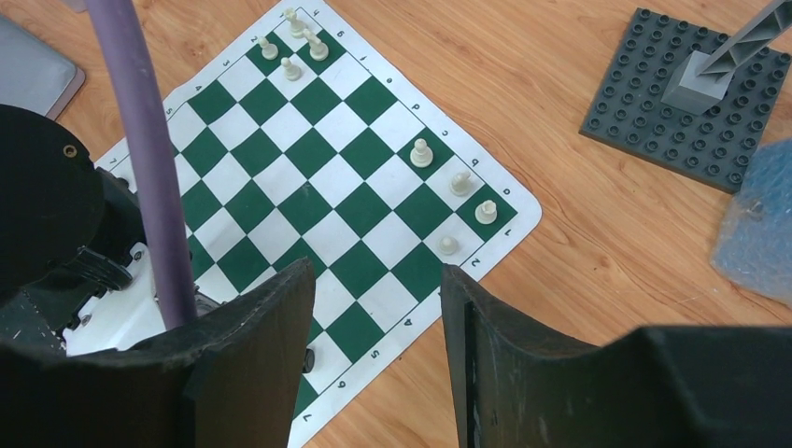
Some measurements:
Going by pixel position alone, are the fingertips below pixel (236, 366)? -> No.
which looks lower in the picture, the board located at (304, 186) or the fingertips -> In the picture, the fingertips appear lower than the board located at (304, 186).
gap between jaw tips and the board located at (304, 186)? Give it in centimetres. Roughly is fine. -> It's 23 cm.
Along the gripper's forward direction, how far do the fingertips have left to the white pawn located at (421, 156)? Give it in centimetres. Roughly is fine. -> Roughly 18 cm ahead of the tips.
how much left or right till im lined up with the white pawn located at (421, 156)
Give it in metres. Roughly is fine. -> It's 0.03 m right.
